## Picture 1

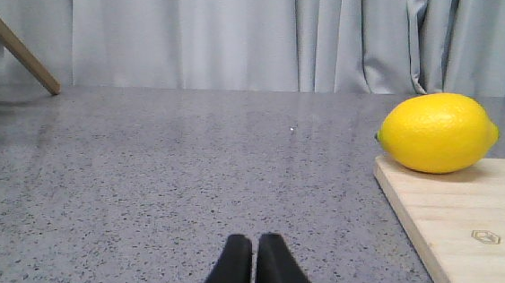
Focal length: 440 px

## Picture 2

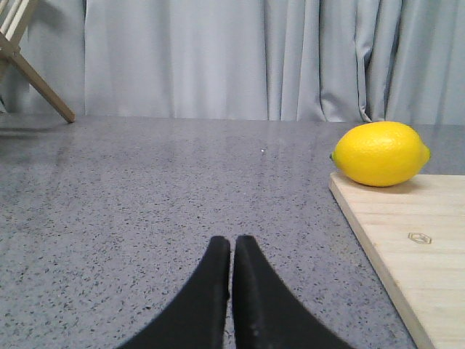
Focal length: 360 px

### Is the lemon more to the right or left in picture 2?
right

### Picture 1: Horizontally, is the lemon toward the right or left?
right

